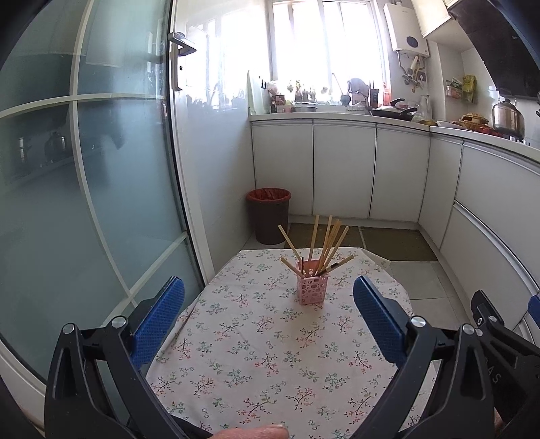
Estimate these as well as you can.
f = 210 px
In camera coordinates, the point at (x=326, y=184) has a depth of 51.5 inches.
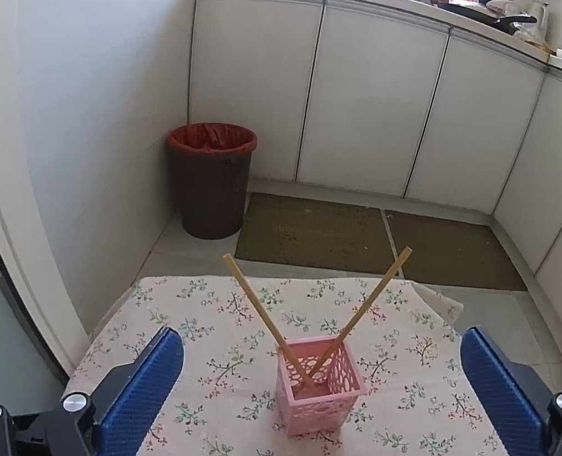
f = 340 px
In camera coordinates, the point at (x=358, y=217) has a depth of 47.9 inches.
